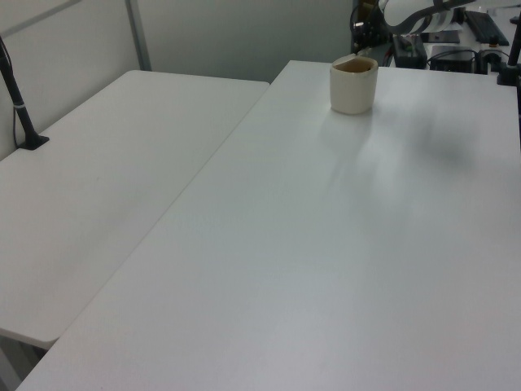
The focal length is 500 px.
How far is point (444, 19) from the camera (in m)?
1.190
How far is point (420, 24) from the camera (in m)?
1.158
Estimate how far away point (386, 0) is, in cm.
128.2
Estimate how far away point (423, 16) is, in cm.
111.6
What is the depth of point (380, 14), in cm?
132.2
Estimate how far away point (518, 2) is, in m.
1.009
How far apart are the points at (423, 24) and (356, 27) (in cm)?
25.5
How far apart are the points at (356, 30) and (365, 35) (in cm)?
3.6
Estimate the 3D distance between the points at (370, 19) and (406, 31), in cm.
21.5
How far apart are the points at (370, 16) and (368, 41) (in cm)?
8.8
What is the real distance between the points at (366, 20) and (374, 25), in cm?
3.6
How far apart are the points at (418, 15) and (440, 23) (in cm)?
10.6
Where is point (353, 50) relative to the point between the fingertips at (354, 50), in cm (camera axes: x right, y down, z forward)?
-0.5, 0.2, -1.5
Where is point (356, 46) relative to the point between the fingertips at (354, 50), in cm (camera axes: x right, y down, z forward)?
-0.1, -0.4, -2.8
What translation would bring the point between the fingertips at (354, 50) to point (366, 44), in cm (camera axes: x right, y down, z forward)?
2.6, -0.5, -4.7
